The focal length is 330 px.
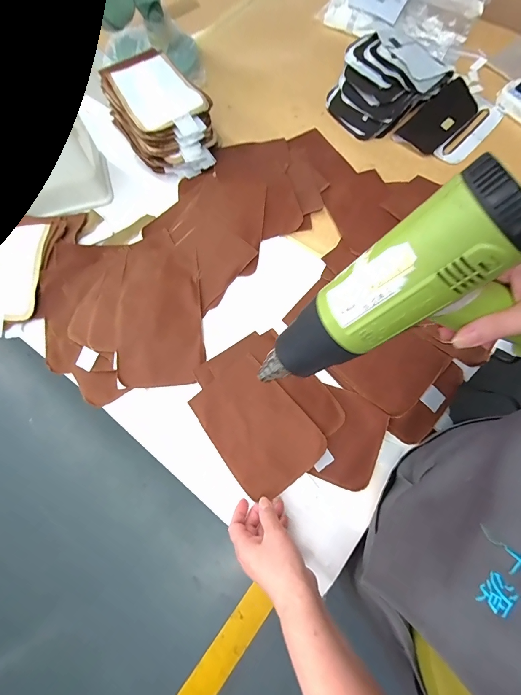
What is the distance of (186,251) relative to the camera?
59.8cm

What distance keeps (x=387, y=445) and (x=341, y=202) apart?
435 millimetres

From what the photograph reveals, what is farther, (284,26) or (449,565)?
(284,26)

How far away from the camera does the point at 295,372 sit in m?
0.335

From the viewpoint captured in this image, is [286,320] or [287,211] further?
[287,211]

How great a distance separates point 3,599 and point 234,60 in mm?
2072

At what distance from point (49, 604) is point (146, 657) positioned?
1.602 ft

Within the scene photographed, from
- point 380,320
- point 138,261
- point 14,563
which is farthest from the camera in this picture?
point 14,563

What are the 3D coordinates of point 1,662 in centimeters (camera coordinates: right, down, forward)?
(-92.4, 112.6, 118.7)

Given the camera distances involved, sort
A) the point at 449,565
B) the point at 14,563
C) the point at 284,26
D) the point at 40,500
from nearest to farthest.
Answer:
the point at 449,565, the point at 284,26, the point at 14,563, the point at 40,500

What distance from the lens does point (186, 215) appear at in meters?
0.620

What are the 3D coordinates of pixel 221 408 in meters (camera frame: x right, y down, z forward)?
(-0.059, 0.091, 0.501)

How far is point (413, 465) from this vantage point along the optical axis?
15.69 inches

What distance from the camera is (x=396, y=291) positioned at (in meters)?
0.236

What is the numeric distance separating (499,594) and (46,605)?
1895 millimetres

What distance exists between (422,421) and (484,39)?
93.6 cm

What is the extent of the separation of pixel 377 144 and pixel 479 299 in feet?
1.837

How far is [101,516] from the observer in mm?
1733

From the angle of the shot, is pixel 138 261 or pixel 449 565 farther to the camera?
pixel 138 261

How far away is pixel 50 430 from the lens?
1.814 meters

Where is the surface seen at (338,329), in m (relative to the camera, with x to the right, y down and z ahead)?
(0.064, -0.015, 0.275)

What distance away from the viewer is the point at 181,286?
0.572m

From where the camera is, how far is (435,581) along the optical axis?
0.662 ft
